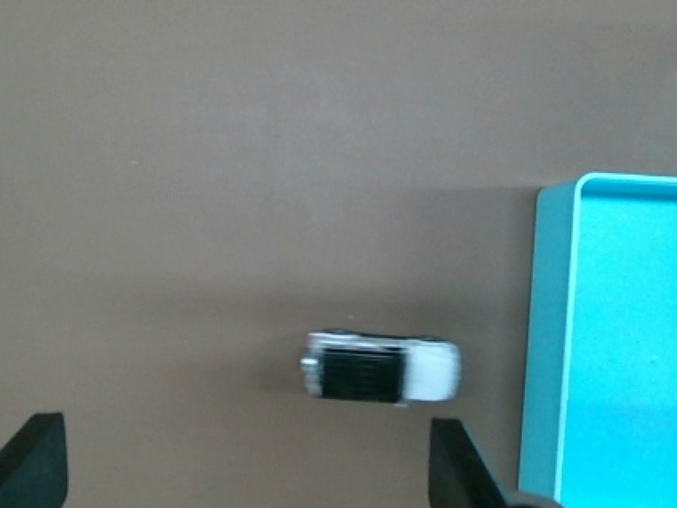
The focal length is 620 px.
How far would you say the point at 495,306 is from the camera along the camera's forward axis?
1.872 feet

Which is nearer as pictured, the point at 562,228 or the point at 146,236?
the point at 562,228

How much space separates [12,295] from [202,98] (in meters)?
0.251

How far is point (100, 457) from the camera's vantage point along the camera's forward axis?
567 mm

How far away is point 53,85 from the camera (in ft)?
1.748

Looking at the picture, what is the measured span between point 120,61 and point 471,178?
332mm

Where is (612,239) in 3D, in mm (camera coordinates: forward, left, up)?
(567, -243, 14)

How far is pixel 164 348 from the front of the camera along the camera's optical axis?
56.0cm

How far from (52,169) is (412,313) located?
1.150ft

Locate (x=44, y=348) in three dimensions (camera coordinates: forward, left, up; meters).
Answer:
(0.555, 0.269, -0.087)

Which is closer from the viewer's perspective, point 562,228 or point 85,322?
point 562,228

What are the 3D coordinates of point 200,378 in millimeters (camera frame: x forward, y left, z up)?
(564, 125, -113)

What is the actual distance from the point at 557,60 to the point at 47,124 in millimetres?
462

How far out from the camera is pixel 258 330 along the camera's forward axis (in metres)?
0.562

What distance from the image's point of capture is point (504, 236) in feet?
1.854

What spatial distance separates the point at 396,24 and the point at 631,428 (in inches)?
16.48

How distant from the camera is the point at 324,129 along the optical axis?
0.548m

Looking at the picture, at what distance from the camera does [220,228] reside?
1.811 feet

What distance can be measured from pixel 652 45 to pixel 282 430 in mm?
477

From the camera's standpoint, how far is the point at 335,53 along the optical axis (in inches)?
21.35

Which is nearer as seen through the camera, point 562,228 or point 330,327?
point 562,228
